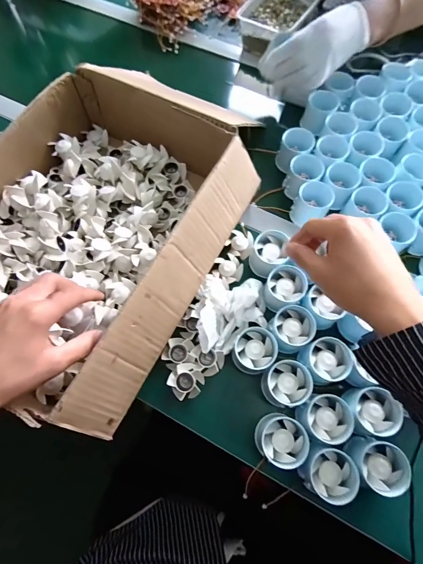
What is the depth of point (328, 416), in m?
0.354
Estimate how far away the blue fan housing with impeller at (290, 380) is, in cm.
39.4
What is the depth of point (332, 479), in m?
0.334
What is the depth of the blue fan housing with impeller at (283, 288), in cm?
43.4
